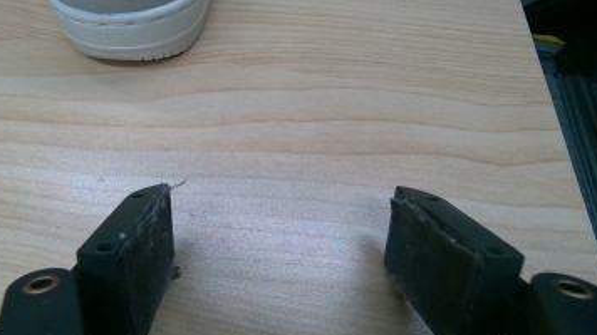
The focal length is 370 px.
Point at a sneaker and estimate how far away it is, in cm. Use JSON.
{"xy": [116, 27], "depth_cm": 12.6}
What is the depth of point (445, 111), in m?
0.134
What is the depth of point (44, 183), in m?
0.118
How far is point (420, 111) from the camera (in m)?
0.134
